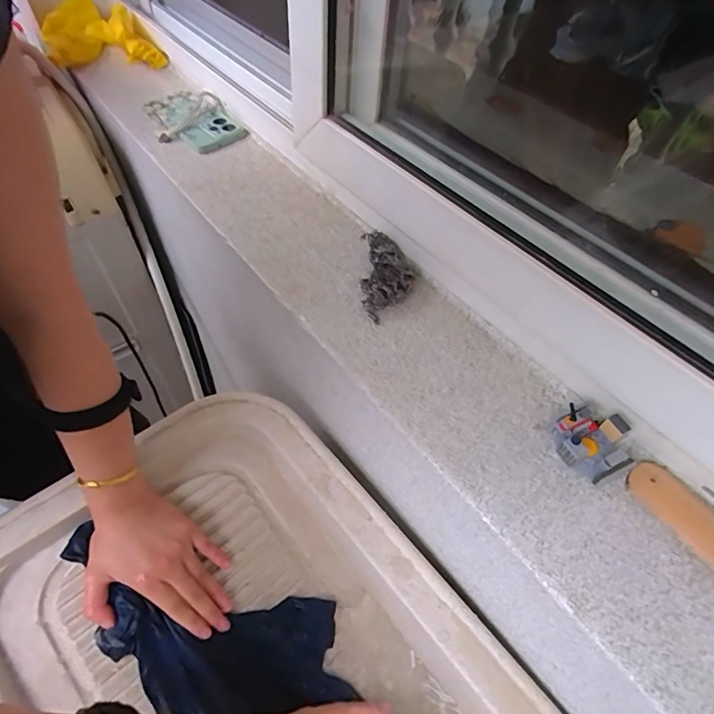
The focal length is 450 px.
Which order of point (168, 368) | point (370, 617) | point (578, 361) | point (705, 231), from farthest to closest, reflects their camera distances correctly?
point (705, 231) > point (168, 368) > point (370, 617) > point (578, 361)

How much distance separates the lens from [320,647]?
1.518ft

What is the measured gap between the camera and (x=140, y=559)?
43.8cm

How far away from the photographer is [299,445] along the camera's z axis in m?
0.51

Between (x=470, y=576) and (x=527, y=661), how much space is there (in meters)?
0.09

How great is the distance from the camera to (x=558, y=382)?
1.320ft

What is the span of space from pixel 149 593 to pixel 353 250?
0.41m

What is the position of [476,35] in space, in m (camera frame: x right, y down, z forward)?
(0.459, -1.237, 1.712)

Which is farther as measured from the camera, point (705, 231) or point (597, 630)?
point (705, 231)

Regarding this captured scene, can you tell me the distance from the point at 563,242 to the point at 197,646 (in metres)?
0.51

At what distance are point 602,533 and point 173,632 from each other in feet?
1.32

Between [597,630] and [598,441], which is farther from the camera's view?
[598,441]

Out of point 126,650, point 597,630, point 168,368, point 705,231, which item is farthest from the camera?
point 705,231

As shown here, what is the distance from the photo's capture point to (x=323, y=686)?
1.465 feet

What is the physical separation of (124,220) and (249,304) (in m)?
0.36

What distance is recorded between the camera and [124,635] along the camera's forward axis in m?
0.42

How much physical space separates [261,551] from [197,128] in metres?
0.56

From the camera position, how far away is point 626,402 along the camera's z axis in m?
0.35

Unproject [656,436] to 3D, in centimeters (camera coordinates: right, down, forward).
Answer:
(23.1, 6.1, 34.4)

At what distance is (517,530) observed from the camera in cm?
33.4

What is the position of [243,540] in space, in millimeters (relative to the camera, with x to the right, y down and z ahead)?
(-126, 204, 495)

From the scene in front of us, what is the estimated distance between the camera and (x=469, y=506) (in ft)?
1.15

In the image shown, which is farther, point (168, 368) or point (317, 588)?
point (168, 368)
